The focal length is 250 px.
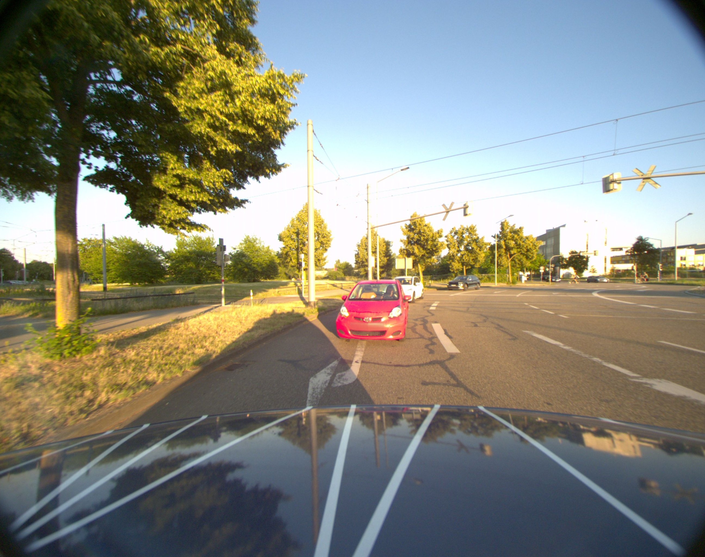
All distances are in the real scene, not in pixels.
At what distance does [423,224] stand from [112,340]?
27677 mm

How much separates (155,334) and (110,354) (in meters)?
2.33

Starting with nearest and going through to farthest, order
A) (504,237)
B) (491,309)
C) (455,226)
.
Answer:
(491,309), (455,226), (504,237)

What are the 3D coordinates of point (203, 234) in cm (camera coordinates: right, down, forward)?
(-380, -119, 627)

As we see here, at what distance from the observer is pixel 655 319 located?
27.1 feet

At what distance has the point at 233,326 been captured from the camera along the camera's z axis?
26.6ft

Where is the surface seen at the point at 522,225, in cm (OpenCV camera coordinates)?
(2613, -867, 3835)

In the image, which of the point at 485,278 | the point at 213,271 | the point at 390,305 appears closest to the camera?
the point at 390,305

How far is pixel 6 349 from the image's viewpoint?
5.85m

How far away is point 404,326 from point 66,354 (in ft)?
20.2

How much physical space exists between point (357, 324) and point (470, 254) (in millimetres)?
33259

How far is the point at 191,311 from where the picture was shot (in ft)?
41.1

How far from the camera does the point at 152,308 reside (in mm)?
12480

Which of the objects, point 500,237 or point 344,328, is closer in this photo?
point 344,328

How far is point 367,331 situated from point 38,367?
18.5 feet

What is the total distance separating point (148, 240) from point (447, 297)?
52.3 meters

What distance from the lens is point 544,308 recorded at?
11419 mm

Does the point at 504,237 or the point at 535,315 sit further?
the point at 504,237

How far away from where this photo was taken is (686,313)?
893 centimetres

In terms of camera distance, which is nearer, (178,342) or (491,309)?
(178,342)

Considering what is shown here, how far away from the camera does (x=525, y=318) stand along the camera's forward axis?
9.04 metres

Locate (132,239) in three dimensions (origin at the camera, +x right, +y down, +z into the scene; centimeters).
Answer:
(-3791, -716, 4237)

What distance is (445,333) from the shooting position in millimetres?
7040
